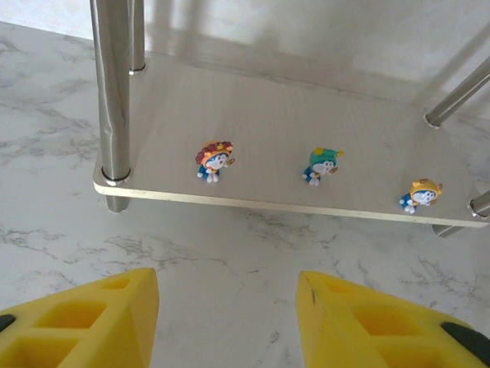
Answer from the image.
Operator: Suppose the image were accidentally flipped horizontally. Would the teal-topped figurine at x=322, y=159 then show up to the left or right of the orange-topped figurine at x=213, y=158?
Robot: left
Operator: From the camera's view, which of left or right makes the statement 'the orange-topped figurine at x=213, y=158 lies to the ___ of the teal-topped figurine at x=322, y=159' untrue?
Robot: right
